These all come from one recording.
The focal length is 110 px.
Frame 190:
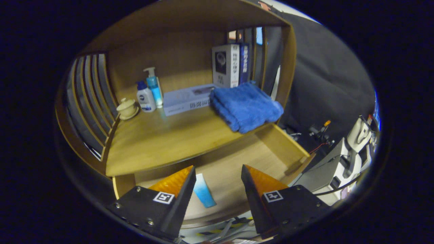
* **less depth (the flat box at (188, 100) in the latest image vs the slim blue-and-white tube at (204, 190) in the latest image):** The slim blue-and-white tube
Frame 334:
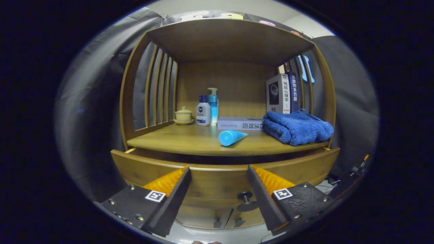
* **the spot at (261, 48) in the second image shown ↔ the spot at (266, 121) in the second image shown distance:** 348 mm
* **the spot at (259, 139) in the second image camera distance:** 253 mm
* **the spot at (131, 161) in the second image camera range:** 140 mm
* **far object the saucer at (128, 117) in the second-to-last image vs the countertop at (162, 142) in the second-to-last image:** The saucer
